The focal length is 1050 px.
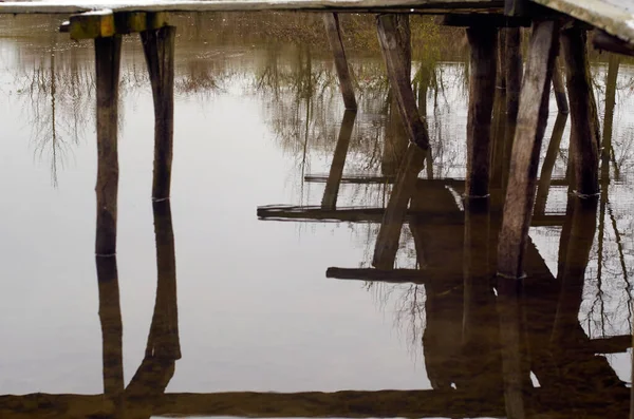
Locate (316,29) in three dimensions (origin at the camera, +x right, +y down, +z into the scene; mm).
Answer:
(-12, -4007, 23203)

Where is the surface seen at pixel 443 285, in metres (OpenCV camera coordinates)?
(0.87, 0.52, 7.19)

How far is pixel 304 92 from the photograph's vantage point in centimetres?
1708

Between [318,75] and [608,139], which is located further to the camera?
[318,75]

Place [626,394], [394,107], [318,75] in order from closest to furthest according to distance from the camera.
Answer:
[626,394] → [394,107] → [318,75]

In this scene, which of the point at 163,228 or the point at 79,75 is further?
the point at 79,75

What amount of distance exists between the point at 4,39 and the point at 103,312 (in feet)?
58.1

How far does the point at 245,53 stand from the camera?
21641 millimetres

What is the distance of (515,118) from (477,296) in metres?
7.25

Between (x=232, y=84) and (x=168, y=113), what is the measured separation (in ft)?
29.3

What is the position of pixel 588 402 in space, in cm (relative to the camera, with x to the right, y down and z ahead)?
(132, 94, 508)

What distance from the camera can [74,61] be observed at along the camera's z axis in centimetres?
1942

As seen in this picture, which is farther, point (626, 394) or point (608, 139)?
point (608, 139)

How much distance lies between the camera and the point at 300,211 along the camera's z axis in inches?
378

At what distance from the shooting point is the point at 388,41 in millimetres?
11406

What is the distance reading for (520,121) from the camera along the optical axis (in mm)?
6844

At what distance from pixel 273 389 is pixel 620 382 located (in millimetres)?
1779

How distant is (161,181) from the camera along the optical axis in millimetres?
9523

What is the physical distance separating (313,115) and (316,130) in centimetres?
113

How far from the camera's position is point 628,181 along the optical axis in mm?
10477

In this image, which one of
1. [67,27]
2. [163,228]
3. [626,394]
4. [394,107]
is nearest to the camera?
[626,394]

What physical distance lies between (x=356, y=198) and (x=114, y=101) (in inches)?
137

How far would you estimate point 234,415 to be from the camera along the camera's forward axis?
502 centimetres
